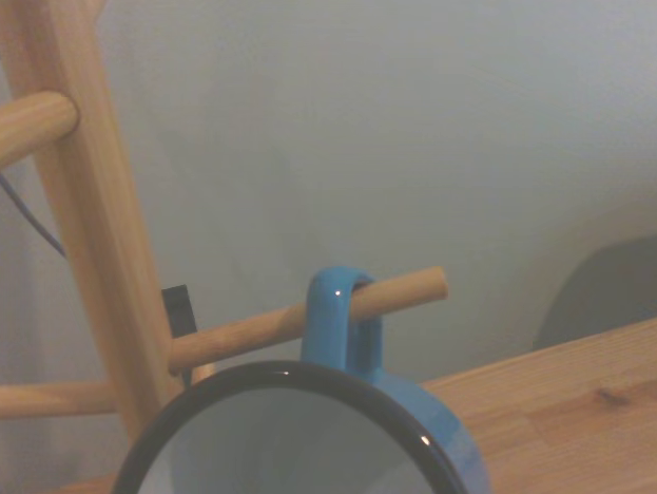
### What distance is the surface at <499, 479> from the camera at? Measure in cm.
I'd say 40.0 cm.

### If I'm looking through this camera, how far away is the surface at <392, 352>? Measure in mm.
Estimated at 850 mm.

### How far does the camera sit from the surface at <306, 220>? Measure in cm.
The surface at <306, 220> sits about 71.3 cm away.

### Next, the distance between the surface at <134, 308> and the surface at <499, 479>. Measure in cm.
Around 29.3 cm, point to point.

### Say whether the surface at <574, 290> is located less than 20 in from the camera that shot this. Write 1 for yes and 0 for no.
0

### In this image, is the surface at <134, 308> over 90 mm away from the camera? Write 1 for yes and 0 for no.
1

